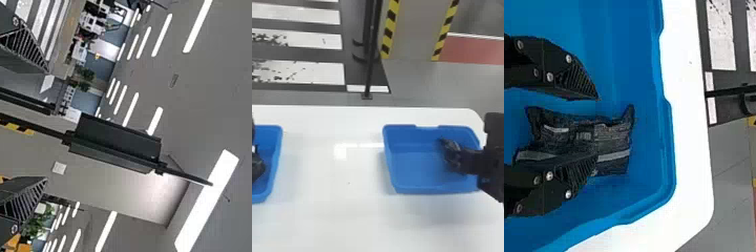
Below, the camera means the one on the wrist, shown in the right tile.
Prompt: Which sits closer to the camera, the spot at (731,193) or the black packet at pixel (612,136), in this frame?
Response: The black packet at pixel (612,136), I think.

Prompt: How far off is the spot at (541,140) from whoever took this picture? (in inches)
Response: That's 9.1 in.

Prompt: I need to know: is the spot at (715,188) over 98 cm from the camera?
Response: yes

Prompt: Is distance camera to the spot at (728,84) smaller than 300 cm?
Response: yes

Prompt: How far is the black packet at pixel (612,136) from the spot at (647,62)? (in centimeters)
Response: About 9.4 cm apart.

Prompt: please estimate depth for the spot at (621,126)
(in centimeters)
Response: 27.0 cm from the camera.

